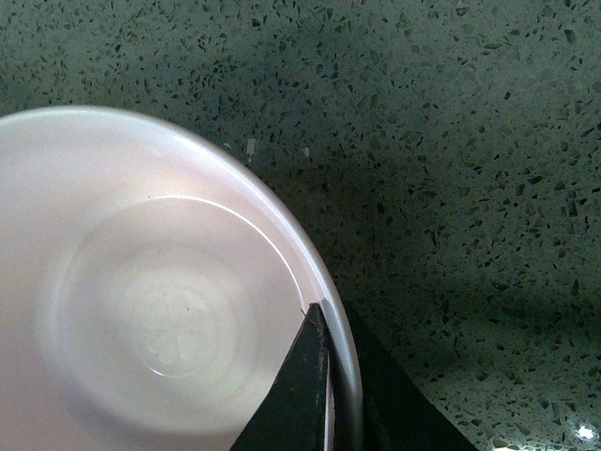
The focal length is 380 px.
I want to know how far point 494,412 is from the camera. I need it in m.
~0.106 m.
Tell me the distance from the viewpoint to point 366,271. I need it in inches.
~4.6 in.
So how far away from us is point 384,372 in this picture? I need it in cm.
~7.1 cm.
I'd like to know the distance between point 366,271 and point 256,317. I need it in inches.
~1.4 in.
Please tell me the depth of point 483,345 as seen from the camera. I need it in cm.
~10.8 cm.
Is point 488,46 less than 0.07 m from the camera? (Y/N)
N.
